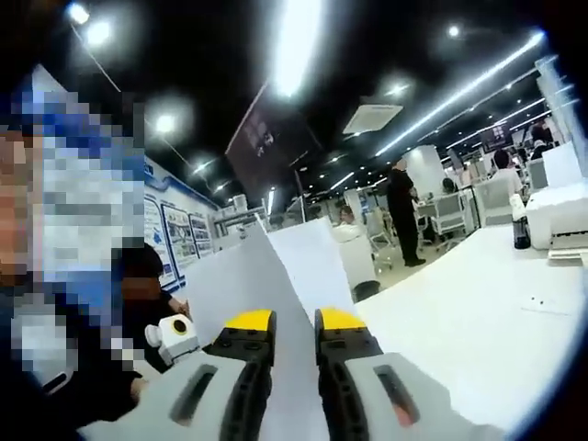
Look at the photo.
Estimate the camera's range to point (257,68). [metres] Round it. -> about 1.6 m
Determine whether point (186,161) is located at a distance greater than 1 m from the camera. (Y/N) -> Y
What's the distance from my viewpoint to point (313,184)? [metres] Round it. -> about 5.2 m
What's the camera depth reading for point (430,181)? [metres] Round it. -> about 4.9 m
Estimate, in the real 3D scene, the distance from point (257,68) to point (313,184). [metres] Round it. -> about 3.7 m
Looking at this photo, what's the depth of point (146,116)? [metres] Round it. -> about 1.6 m
